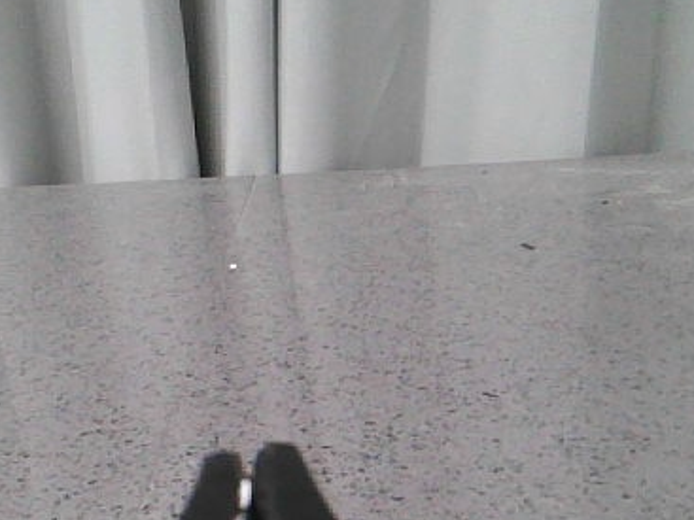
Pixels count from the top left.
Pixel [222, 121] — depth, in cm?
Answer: 70.0cm
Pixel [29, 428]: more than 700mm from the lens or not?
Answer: no
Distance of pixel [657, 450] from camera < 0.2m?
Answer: no
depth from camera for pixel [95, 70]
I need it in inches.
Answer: 27.0in
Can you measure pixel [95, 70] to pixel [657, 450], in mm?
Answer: 509mm
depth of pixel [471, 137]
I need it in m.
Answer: 0.724m
